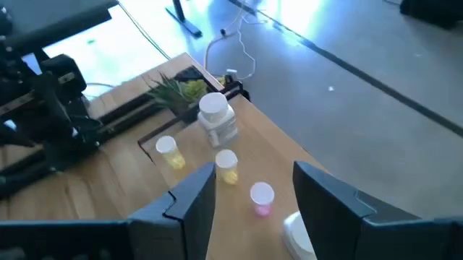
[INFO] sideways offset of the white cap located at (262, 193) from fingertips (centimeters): 2 to the right
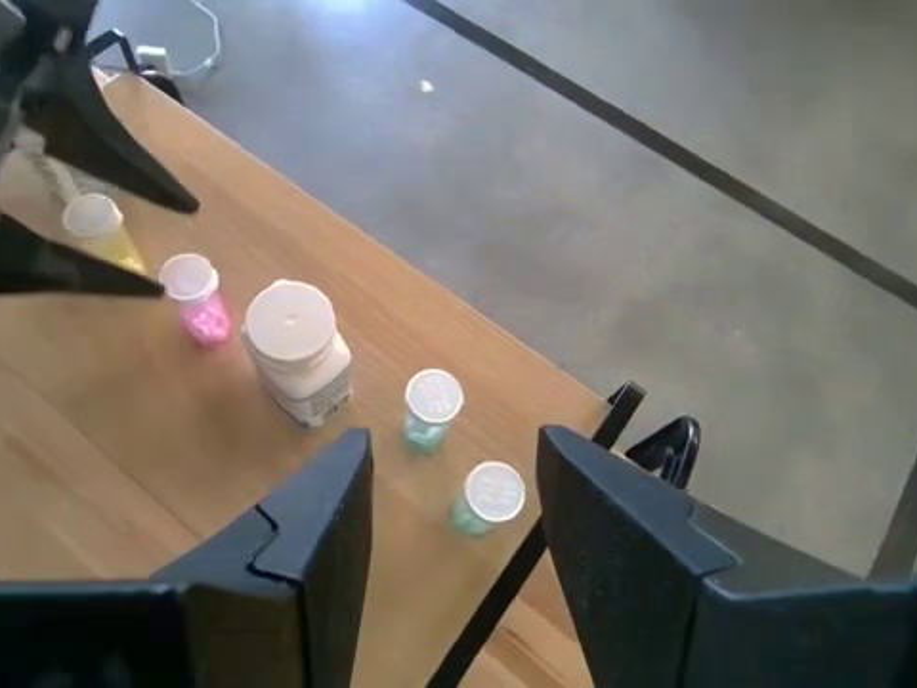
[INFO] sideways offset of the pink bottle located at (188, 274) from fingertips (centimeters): 12 to the left
